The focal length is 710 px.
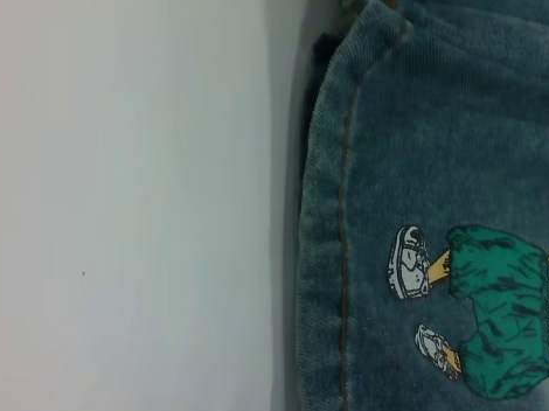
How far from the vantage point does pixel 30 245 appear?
16.4 cm

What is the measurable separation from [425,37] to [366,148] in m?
0.039

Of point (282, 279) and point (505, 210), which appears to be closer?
point (282, 279)

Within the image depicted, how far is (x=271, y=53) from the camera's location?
0.214m

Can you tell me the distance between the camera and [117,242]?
17.7cm

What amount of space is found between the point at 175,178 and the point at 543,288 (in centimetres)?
16.0

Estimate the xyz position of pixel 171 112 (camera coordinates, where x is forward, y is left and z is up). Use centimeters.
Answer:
(19.1, 2.8, 2.5)

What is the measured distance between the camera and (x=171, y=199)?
18.8 centimetres

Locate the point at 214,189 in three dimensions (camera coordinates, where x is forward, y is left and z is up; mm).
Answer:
(196, 17, 4)

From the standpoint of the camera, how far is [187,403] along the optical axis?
0.184 meters

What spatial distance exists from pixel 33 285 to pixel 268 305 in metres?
0.067

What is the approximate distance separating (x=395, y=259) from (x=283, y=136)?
0.056m

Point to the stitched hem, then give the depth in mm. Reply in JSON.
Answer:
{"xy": [324, 293], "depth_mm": 211}

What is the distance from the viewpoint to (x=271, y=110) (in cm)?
21.1

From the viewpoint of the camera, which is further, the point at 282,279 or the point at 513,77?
the point at 513,77

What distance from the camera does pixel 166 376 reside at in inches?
7.12

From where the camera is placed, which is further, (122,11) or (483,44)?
(483,44)

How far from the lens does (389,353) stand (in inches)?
8.78
